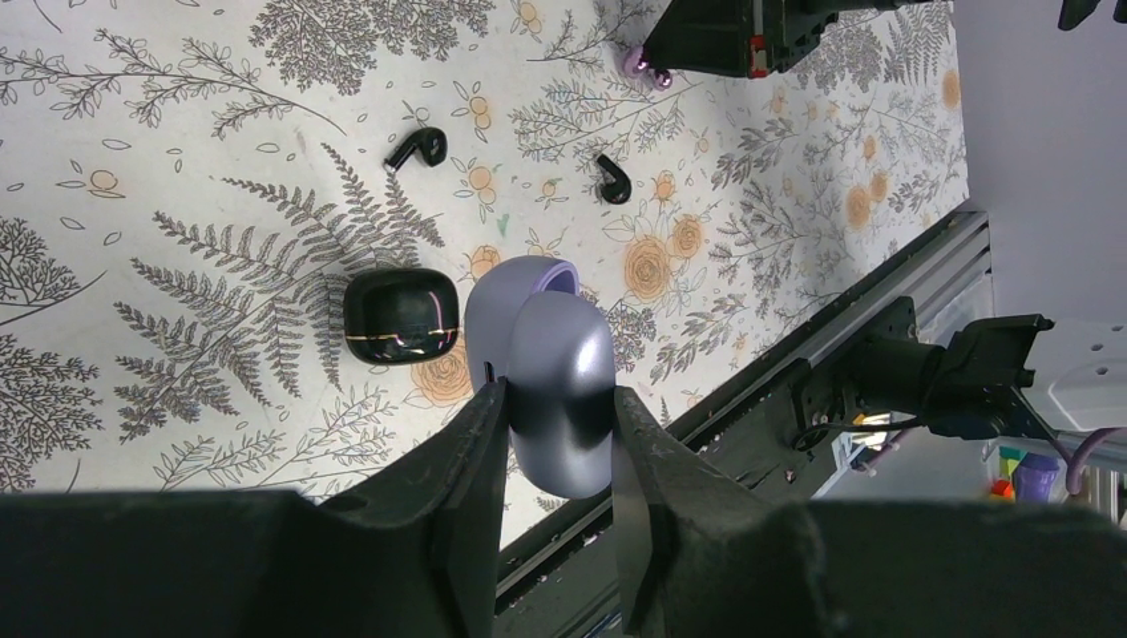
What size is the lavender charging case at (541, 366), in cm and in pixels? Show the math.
Real span ≈ 6.3 cm
Edges: (530, 257), (554, 494)
Span in pixels = √((554 − 530)² + (494 − 257)²) = 238 px
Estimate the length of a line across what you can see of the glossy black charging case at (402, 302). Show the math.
Real span ≈ 4.3 cm
Edges: (402, 269), (402, 363)
Span in pixels = 363 − 269 = 94 px
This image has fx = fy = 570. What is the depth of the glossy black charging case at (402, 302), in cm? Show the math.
Distance = focal length × real span ÷ span in pixels = 570 × 4.3 ÷ 94 = 26.1 cm
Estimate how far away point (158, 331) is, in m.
0.225
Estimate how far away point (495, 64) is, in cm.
29.7
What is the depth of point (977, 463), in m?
0.721
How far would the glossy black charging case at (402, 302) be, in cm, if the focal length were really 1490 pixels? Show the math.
Distance = focal length × real span ÷ span in pixels = 1490 × 4.3 ÷ 94 = 68.2 cm
